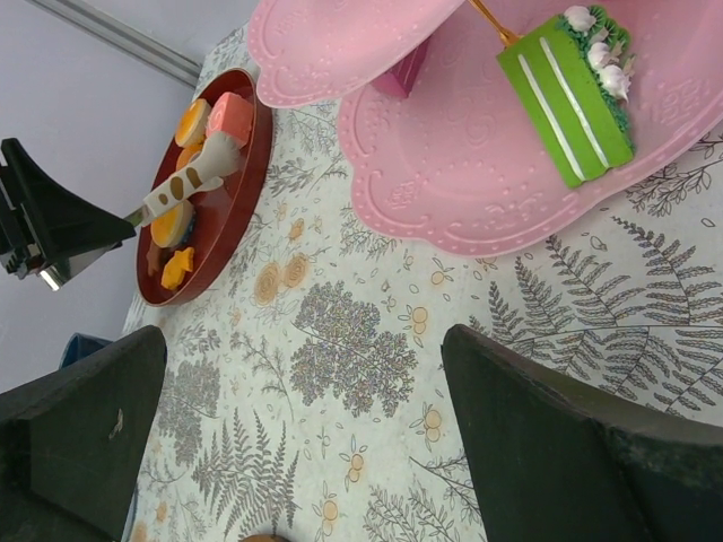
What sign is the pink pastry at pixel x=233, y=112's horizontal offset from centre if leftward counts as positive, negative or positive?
Positive.
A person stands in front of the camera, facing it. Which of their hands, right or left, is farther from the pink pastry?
Left.
